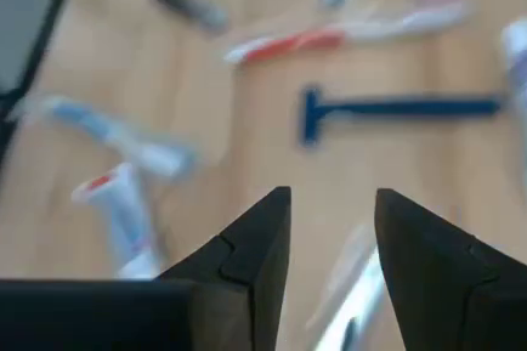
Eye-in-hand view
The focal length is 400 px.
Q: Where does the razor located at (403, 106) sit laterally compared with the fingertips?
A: Right: 4.6 centimetres
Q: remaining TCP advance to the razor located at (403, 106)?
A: 11.9 centimetres
